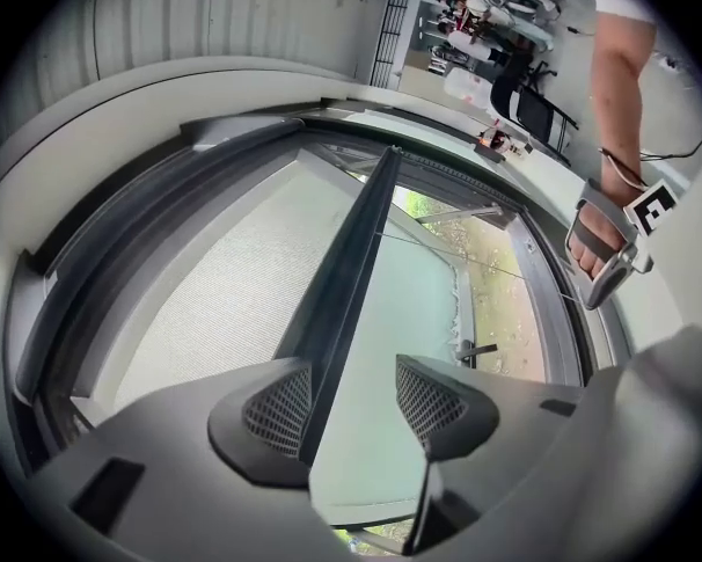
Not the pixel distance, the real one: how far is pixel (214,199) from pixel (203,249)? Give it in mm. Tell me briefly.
approx 97 millimeters
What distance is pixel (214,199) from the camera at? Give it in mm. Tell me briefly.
It's 265 millimeters away.
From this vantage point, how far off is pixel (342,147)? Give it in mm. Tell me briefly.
I'd say 459 millimeters.
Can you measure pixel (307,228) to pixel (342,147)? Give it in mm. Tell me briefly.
Looks like 301 millimeters.
